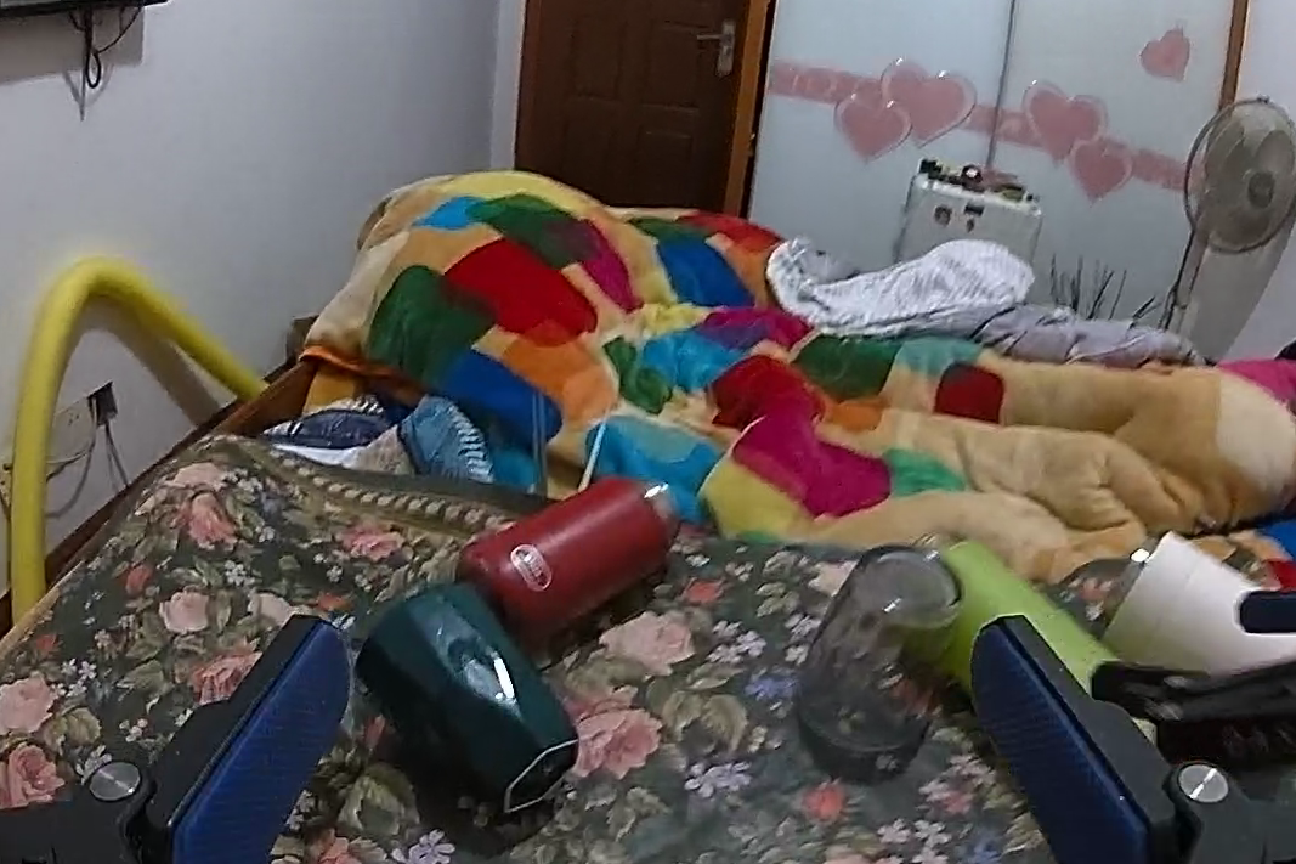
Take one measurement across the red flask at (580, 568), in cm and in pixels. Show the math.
Real size ≈ 5.7 cm
Edges: (550, 506), (599, 605)
Size in the image = √((599 − 550)² + (605 − 506)²) = 110 px
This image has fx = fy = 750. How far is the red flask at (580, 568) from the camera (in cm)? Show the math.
Depth = focal length × real size / size in the image = 750 × 5.7 / 110 = 38.9 cm
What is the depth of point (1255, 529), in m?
0.628
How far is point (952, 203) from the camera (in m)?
1.758
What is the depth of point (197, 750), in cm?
7.4
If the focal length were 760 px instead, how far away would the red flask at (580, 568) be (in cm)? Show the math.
Depth = focal length × real size / size in the image = 760 × 5.7 / 110 = 39.4 cm
